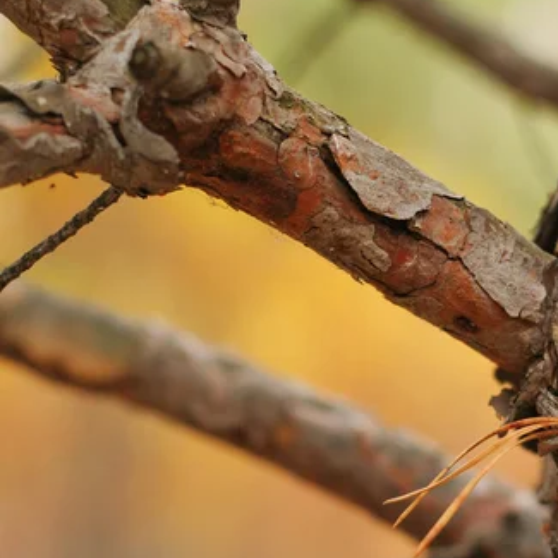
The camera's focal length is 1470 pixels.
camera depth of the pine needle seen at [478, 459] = 37.6 cm
